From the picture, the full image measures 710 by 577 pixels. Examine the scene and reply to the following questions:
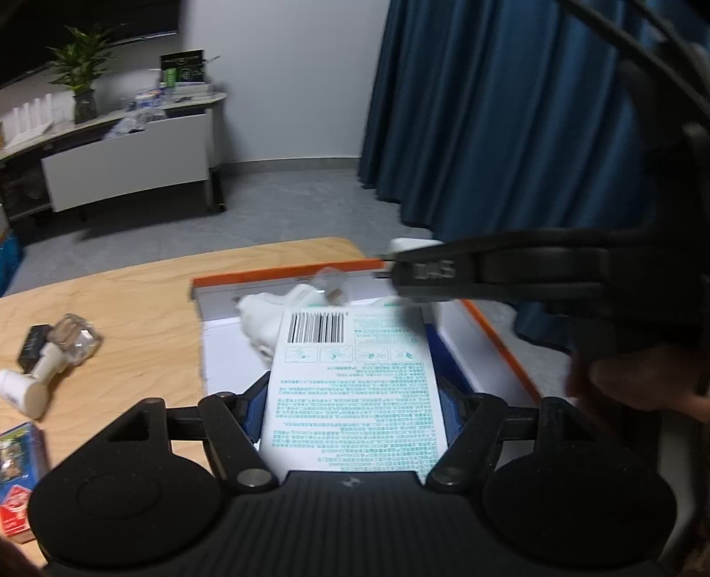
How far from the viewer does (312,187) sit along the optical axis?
5.054ft

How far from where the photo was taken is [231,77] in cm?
115.5

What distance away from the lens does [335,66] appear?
1.301 metres

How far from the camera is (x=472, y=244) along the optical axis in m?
0.104

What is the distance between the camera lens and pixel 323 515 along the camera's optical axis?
0.162ft

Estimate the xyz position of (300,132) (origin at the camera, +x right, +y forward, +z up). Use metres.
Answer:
(-0.324, 1.490, 0.900)

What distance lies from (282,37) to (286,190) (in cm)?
78.1

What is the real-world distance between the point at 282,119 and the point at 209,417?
167.6 cm

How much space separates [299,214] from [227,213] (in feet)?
1.009

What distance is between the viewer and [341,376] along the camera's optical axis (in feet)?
0.378

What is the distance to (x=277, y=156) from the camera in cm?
153.2

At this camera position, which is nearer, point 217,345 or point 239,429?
point 239,429

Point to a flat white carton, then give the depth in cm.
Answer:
[351,382], 11.4 cm

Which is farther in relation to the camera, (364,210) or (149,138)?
(364,210)

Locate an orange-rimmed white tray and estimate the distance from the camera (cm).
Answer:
(284, 273), 27.2 cm

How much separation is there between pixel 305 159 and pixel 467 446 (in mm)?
1774

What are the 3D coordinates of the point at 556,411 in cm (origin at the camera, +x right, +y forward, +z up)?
(5.7, 8.2, -3.0)

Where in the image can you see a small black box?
(31, 351)

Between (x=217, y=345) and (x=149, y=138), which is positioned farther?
(x=149, y=138)

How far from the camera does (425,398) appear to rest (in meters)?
0.110
